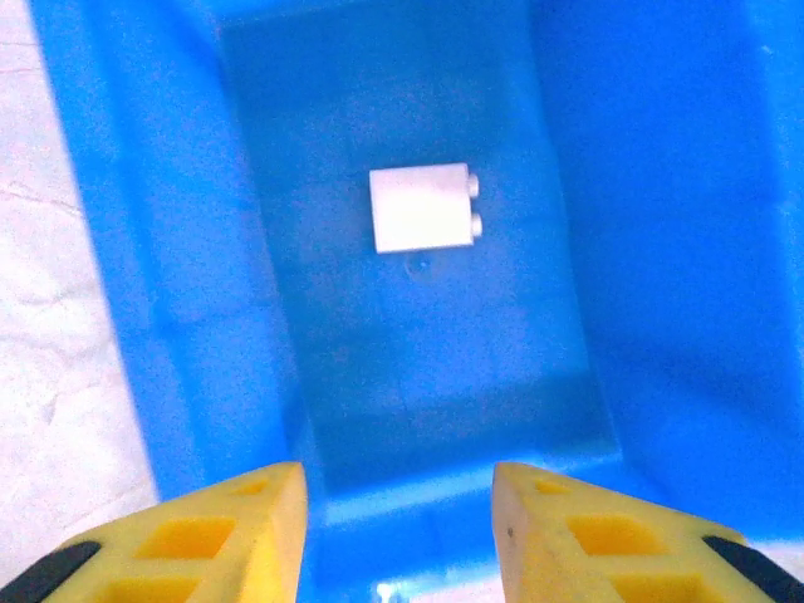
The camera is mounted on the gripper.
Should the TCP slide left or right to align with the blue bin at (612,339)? Right.
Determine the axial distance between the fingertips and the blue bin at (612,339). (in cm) 9.9 cm.
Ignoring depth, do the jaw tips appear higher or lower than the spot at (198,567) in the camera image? Higher.
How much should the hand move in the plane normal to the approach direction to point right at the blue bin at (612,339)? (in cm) Right: 8.5 cm / down: 2.5 cm.
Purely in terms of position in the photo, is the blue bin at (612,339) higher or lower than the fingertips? Higher.
